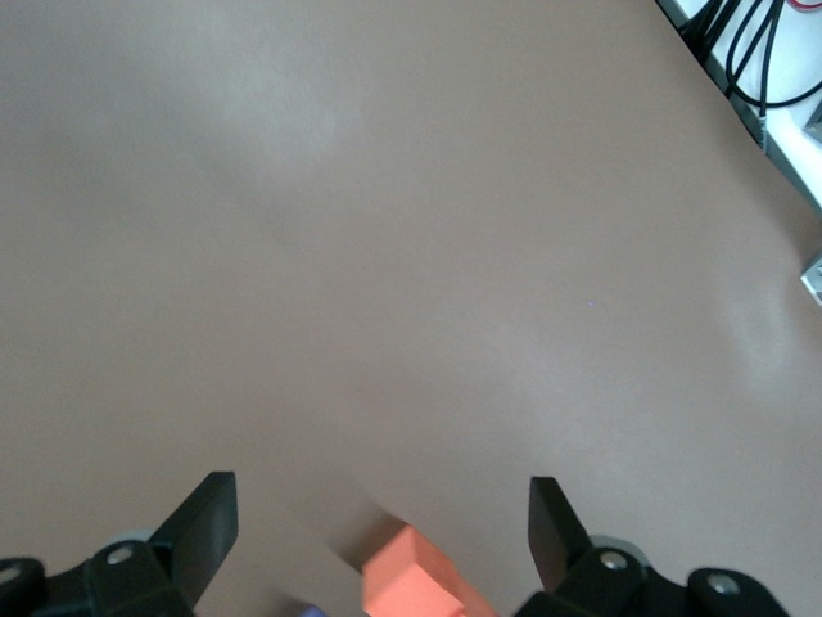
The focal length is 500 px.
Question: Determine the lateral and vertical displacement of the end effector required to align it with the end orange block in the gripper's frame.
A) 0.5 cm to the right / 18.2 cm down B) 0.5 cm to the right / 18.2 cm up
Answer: A

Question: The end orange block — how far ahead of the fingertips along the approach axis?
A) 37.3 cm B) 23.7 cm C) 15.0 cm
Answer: B

